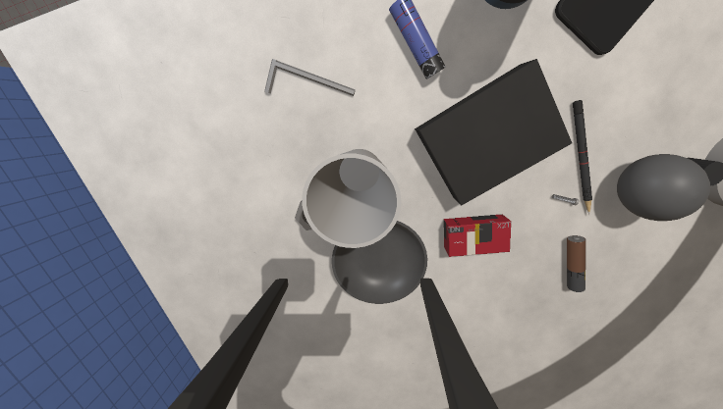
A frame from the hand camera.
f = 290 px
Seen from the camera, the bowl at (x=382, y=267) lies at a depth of 343 mm.
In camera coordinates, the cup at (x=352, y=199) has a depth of 292 mm.
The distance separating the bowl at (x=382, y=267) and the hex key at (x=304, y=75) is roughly 223 mm.
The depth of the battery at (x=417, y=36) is 252 mm.
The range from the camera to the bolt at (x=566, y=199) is 305 mm.
